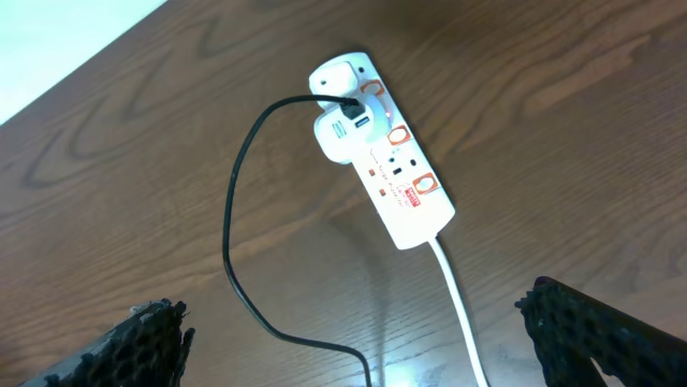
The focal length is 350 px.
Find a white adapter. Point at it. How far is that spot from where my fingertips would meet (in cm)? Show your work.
Where the fingertips would meet: pixel (339, 320), depth ≈ 9.5 cm
White adapter: pixel (366, 138), depth ≈ 31.5 cm
Ahead = object depth - fingertip depth = 31.5 - 9.5 = 22.0 cm
Right of the fingertips ≈ 2.4 cm
Down from the fingertips ≈ -8.3 cm
Straight-line distance = √(ahead² + right² + down²) = √(22.0² + 2.4² + (-8.3)²) = 23.6 cm
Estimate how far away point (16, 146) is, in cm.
50.7
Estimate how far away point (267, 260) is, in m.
0.396
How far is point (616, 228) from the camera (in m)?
0.309
